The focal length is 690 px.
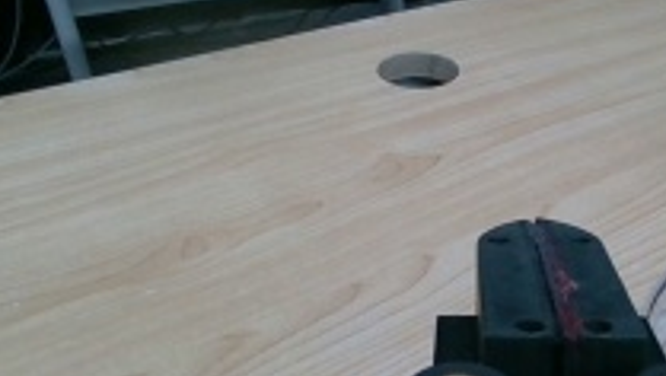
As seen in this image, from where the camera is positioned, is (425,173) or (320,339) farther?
(425,173)

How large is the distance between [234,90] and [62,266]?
0.506 feet

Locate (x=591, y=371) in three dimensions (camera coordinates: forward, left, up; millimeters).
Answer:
(73, -29, -21)

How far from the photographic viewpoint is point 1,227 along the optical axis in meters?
0.321

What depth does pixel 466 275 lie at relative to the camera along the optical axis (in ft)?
0.896

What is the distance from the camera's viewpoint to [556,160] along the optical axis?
0.336 meters

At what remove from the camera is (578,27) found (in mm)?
472

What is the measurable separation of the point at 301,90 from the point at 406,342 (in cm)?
20.1

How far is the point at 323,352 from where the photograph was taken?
248mm

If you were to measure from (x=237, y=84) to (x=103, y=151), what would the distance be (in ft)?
0.287

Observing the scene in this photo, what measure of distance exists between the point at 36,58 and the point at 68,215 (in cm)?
149.4

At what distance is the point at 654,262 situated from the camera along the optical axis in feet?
0.885

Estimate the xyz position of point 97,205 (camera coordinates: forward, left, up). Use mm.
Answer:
(330, 101, -9)

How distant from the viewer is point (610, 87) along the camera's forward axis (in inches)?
15.68

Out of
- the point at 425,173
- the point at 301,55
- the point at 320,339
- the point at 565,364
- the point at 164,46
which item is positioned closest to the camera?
the point at 565,364

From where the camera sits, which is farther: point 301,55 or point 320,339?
point 301,55

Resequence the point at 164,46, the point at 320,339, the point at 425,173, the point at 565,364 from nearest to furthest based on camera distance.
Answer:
the point at 565,364 → the point at 320,339 → the point at 425,173 → the point at 164,46

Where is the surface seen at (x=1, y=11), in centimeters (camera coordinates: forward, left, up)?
(163.3, 67.6, 36.4)

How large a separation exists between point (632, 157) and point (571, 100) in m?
0.063

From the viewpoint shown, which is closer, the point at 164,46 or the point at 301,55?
the point at 301,55

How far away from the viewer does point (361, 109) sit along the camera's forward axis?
0.390 meters

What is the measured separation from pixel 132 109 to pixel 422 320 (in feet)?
0.720

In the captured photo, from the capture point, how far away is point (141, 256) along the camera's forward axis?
299 mm
